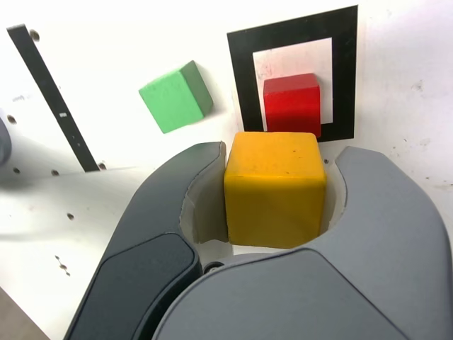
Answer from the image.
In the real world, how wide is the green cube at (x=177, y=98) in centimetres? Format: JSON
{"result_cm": 5.2}
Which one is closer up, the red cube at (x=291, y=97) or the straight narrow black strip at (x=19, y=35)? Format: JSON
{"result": "red cube"}
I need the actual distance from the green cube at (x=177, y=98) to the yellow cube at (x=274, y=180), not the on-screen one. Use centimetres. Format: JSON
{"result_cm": 13.5}
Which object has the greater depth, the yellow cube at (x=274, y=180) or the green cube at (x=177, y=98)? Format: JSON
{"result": "green cube"}
